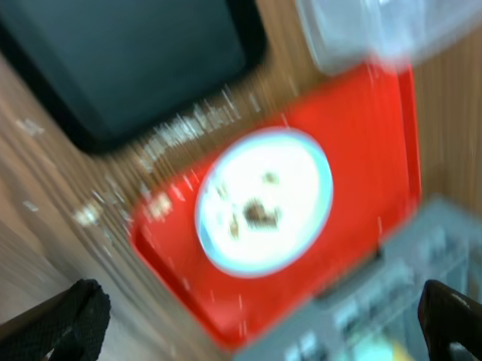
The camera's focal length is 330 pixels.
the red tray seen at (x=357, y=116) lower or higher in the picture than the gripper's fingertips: higher
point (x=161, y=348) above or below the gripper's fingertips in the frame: below
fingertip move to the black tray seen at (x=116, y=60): 4.9 in left / 1.7 in up / 8.7 in forward
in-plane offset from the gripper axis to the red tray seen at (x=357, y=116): 4.9 in right / 1.6 in down
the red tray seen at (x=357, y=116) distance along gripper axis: 14.0 in
